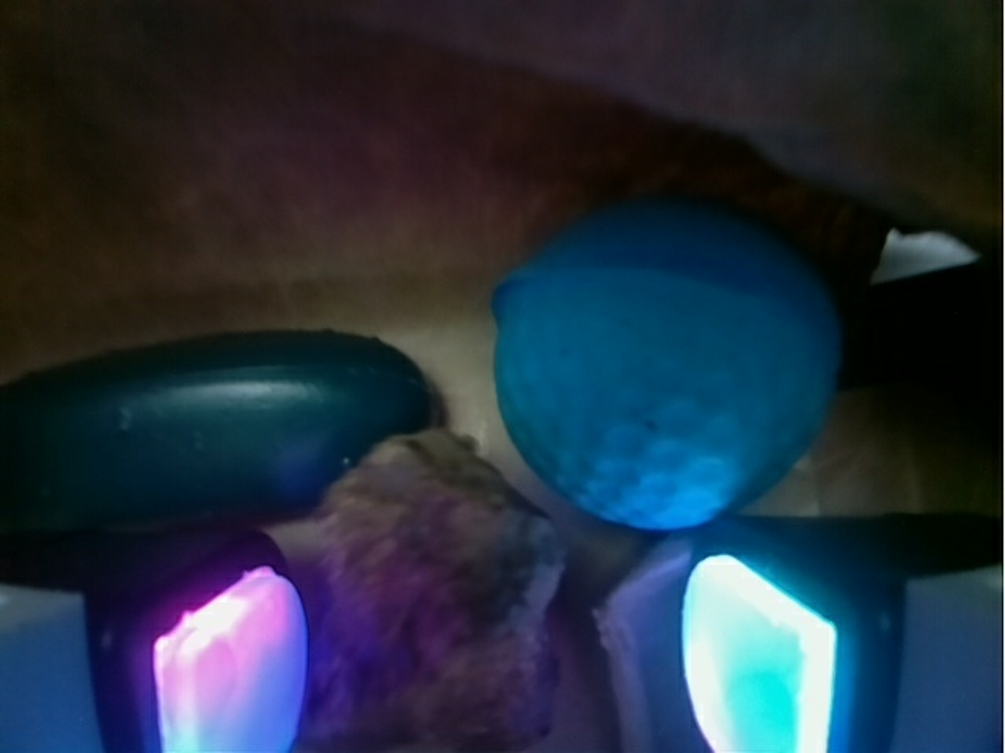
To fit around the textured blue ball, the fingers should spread 1.4 inches.
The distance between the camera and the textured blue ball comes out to 2.0 inches.
